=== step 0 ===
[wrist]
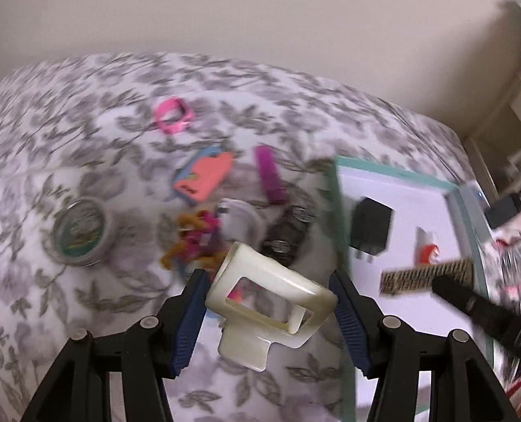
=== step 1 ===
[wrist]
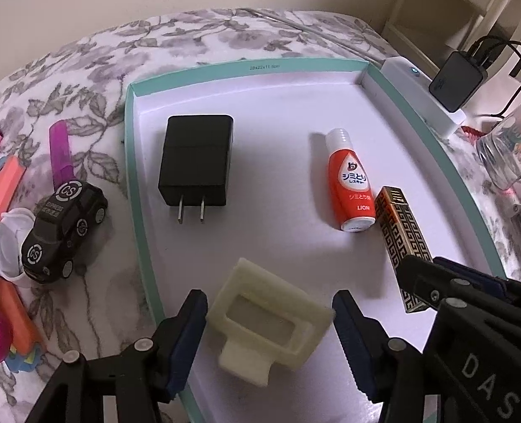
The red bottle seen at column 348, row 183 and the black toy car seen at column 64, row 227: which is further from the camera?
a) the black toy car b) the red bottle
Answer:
b
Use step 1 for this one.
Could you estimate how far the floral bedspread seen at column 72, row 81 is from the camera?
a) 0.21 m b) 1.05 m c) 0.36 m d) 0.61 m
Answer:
a
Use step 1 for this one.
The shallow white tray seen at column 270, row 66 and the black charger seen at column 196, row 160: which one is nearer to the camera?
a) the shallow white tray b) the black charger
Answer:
b
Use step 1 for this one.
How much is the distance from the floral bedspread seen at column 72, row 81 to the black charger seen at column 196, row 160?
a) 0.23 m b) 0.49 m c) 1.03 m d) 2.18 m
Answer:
a
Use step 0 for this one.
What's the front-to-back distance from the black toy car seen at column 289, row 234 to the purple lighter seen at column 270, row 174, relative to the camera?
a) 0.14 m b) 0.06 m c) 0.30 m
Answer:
b
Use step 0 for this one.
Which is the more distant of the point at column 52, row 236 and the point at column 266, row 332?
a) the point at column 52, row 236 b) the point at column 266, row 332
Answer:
a
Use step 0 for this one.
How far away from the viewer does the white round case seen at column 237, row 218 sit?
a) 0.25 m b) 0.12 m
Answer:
a
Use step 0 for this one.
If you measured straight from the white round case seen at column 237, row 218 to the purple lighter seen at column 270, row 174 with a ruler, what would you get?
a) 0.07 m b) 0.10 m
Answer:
a
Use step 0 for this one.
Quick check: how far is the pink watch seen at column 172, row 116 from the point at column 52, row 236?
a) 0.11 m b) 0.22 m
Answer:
b
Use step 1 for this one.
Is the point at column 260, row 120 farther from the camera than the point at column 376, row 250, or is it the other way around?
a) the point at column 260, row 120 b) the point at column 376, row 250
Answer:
a
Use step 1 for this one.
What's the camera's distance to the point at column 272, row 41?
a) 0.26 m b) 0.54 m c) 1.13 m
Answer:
a
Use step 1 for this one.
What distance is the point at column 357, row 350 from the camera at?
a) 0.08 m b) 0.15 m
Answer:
a
